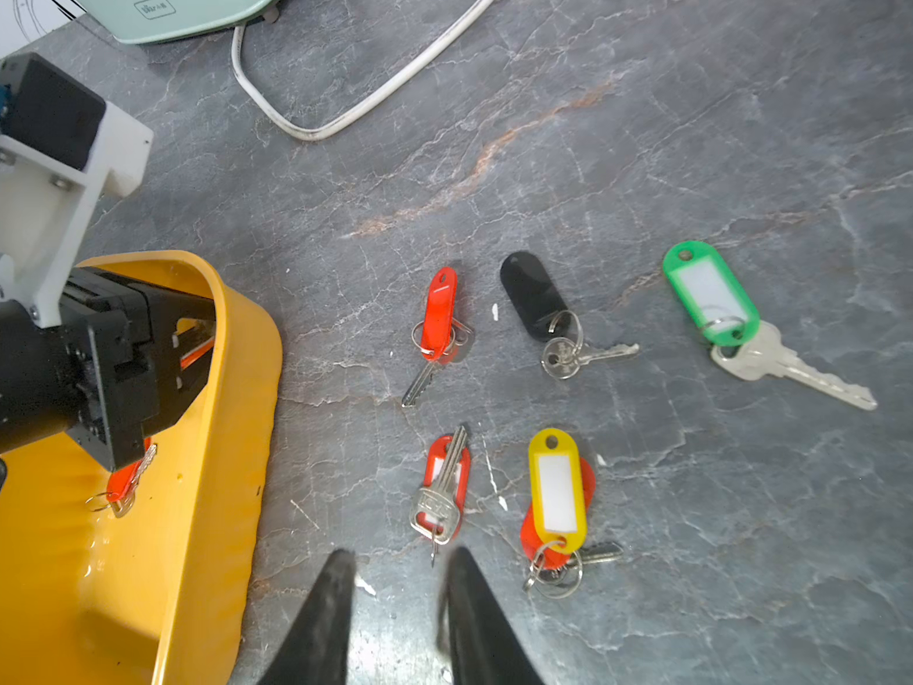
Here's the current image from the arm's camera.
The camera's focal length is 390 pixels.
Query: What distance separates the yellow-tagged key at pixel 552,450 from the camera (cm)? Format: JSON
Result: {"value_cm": 18.1}
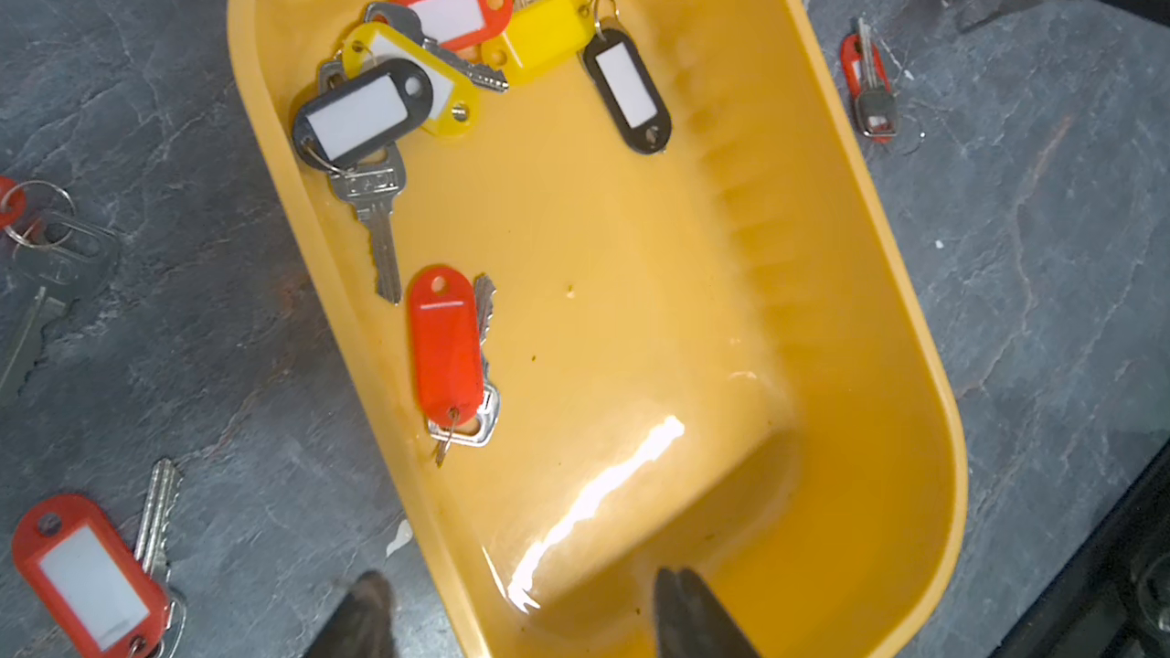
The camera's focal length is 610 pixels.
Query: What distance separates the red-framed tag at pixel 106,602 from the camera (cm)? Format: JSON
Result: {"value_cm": 16.9}
